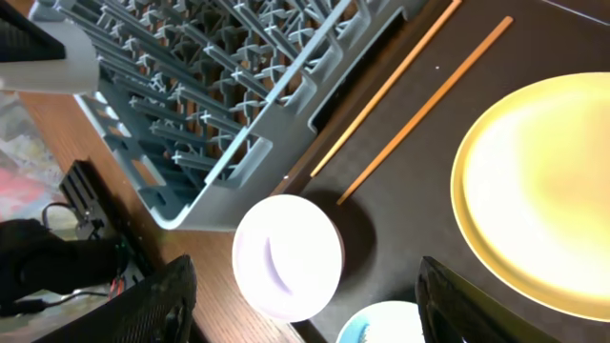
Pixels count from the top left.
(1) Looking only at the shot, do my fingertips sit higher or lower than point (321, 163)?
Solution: lower
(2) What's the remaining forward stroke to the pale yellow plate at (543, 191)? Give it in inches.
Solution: 6.0
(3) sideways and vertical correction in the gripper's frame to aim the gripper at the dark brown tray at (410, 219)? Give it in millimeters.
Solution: right 102, down 95
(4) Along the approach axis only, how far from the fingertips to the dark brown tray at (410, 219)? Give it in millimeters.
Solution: 179
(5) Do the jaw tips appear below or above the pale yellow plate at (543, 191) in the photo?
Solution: below
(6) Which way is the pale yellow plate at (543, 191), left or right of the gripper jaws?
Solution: right
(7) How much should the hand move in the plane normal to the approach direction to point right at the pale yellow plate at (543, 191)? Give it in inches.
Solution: right 7.8, down 2.0
